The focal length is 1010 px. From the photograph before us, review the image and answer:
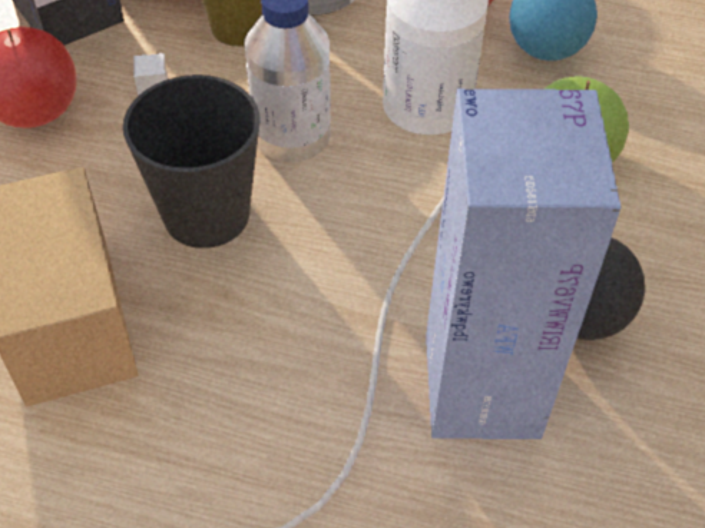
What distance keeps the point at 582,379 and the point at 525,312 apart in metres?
0.151

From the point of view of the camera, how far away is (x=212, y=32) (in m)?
0.809

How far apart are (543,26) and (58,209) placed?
0.379 m

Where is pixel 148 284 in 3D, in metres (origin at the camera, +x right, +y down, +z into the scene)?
(-0.134, 0.013, 0.665)

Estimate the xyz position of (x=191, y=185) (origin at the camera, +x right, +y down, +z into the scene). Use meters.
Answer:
(-0.098, -0.048, 0.616)

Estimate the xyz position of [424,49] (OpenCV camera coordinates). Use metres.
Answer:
(0.049, -0.145, 0.686)

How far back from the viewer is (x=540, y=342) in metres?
0.515

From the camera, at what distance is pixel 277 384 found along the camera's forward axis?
2.035 ft

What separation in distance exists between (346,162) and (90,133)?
0.622ft

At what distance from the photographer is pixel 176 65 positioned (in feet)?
2.601

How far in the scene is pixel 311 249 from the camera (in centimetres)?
68.4

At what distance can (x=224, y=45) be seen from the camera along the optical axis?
0.807 meters

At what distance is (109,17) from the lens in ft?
2.661

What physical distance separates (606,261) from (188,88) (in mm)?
286

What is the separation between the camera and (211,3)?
2.539 feet

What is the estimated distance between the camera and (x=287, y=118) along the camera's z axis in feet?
2.284
